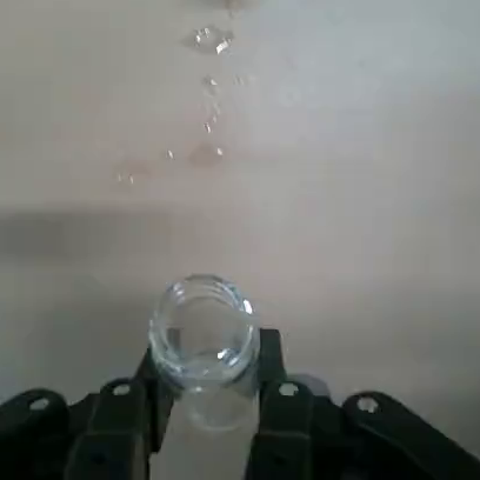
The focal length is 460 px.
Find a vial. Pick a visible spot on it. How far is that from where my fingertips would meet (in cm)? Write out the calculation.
Where the fingertips would meet: at (219, 352), depth ~ 15.6 cm
Vial: at (202, 326), depth ~ 13.8 cm
Forward = object depth - fingertip depth = 13.8 - 15.6 = -1.8 cm
Right of the fingertips ~ -0.4 cm
Down from the fingertips ~ -1.4 cm
Total distance = sqrt(forward**2 + right**2 + down**2) = sqrt((-1.8)**2 + (-0.4)**2 + (-1.4)**2) = 2.3 cm
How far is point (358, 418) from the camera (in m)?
0.10
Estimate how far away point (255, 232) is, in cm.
29.5
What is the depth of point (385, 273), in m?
0.28
